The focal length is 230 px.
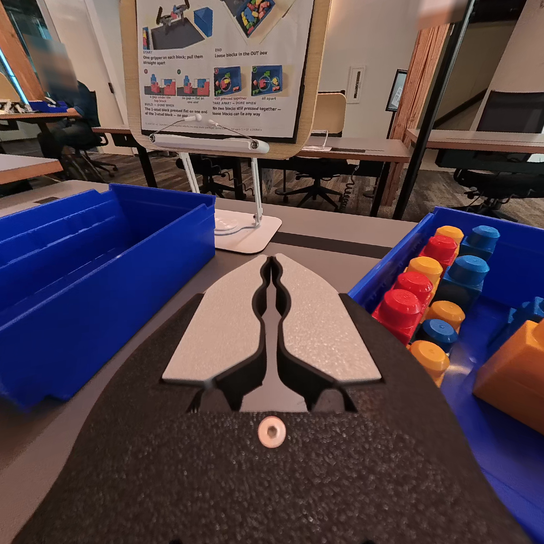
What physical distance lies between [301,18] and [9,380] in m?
0.474

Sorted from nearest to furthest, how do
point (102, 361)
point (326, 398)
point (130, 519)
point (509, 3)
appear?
point (130, 519) < point (326, 398) < point (102, 361) < point (509, 3)

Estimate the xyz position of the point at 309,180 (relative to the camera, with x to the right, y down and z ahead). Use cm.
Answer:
(55.2, -134.4, 335.8)

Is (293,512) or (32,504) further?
(32,504)

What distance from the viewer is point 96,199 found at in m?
0.379

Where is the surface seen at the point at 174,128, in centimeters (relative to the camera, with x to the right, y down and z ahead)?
(-16.6, -24.3, 38.7)

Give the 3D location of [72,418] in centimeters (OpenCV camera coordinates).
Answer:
(-17.0, 12.5, 19.5)

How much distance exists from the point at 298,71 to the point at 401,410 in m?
0.394

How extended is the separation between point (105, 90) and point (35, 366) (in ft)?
19.631

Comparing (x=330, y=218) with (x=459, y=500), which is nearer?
(x=459, y=500)

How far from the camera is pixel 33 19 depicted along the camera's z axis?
394.2cm

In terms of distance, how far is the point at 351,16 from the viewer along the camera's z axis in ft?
16.049

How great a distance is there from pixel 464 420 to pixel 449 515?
0.725ft

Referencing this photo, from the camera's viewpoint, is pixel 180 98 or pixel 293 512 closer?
pixel 293 512

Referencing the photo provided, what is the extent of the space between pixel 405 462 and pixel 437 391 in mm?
25

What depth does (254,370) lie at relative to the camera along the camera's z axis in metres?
0.071

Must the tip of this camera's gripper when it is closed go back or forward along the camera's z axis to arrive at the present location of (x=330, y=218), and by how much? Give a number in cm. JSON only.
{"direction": "forward", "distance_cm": 38.9}

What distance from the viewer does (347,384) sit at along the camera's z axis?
63 millimetres

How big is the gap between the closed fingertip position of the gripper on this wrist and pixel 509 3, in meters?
7.230

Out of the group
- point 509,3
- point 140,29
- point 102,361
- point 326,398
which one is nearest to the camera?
point 326,398

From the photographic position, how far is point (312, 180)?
330.2cm

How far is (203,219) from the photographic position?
33.1cm

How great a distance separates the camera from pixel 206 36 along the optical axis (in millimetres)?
335

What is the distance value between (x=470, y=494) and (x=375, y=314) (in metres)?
0.153

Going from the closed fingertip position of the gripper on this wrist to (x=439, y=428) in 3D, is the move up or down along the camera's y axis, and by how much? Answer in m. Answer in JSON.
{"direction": "down", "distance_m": 0.046}

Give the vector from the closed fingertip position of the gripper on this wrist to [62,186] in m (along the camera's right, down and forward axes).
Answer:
(-0.665, -0.262, 0.580)

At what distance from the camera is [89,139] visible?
3.179m
